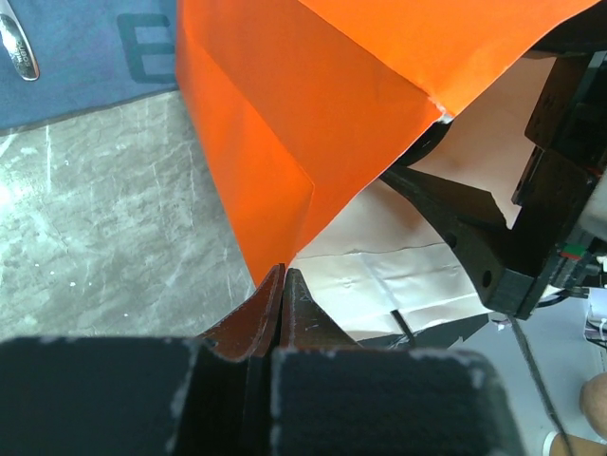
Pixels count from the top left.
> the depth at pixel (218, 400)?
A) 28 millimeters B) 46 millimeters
B
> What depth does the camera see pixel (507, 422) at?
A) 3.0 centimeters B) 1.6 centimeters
A
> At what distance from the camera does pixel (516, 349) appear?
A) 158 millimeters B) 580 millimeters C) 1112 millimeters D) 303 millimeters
B
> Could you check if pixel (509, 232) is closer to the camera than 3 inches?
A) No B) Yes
A
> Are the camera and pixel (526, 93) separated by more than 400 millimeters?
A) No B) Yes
A
